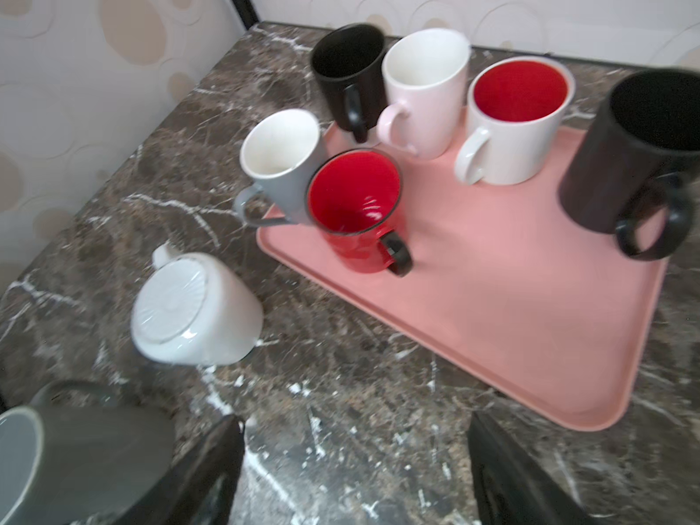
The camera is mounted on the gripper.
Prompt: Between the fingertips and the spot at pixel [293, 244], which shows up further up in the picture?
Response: the spot at pixel [293, 244]

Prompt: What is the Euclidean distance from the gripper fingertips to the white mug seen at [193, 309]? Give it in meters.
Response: 0.200 meters

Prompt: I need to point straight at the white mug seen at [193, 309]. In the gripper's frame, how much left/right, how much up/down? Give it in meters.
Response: left: 0.134 meters, down: 0.055 meters

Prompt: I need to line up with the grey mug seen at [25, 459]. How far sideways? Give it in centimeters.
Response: left: 22.3 centimeters

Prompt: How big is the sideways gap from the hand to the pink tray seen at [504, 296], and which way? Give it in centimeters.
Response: right: 13.8 centimeters

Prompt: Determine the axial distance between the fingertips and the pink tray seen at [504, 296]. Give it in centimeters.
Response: 16.9 centimeters

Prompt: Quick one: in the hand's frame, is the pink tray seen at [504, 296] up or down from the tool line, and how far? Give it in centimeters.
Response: down: 6.1 centimeters

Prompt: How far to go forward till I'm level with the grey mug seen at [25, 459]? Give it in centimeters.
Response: 5.7 centimeters

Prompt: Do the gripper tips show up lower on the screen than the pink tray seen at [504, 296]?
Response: yes

